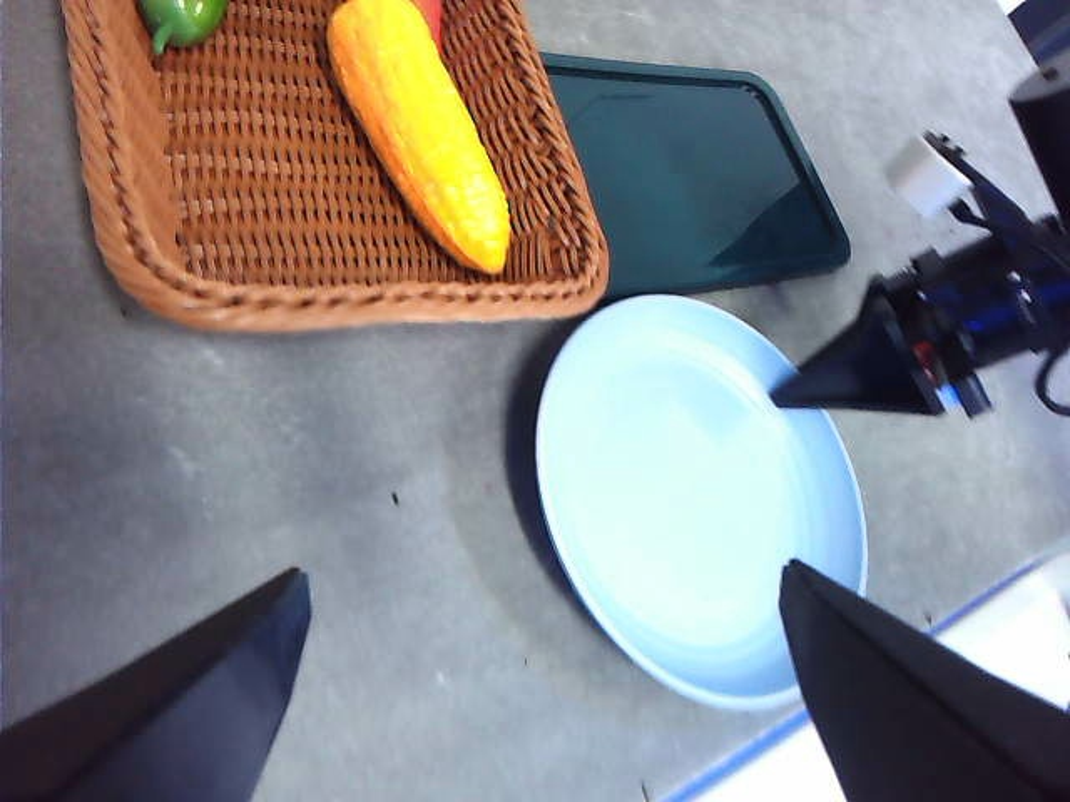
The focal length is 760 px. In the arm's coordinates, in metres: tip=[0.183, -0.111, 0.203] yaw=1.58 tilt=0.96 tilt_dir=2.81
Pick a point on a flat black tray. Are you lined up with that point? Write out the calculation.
Flat black tray: at (687, 166)
Going straight down, the gripper lands at: (317, 727)
Gap right in the image ≈ 0.181 m
Gap up in the image ≈ 0.344 m
Image right, in the arm's axes = (cos(yaw), sin(yaw)) = (cos(1.58), sin(1.58)) = (-0.009, 1.000)
Image up, in the arm's axes = (-sin(yaw), cos(yaw)) = (-1.000, -0.009)
Move = gap right × image right + gap up × image up = 0.181 × (-0.009, 1.000) + 0.344 × (-1.000, -0.009) = (-0.346, 0.178) m
New position = tip + move = (0.183, -0.111) + (-0.346, 0.178) = (-0.163, 0.067) m
Length of the move = √((-0.346)² + 0.178²) = 0.389 m
Lined up (within 0.02 m)? 0.389 ≥ 0.02, so no
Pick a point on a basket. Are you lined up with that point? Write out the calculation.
Basket: at (157, 278)
Going straight down, the gripper lands at: (317, 727)
Gap right in the image ≈ -0.082 m
Gap up in the image ≈ 0.118 m
Image right, in the arm's axes = (cos(yaw), sin(yaw)) = (cos(1.58), sin(1.58)) = (-0.009, 1.000)
Image up, in the arm's axes = (-sin(yaw), cos(yaw)) = (-1.000, -0.009)
Move = gap right × image right + gap up × image up = -0.082 × (-0.009, 1.000) + 0.118 × (-1.000, -0.009) = (-0.117, -0.083) m
New position = tip + move = (0.183, -0.111) + (-0.117, -0.083) = (0.066, -0.194) m
Length of the move = √((-0.117)² + (-0.083)²) = 0.143 m
Lined up (within 0.02 m)? 0.143 ≥ 0.02, so no
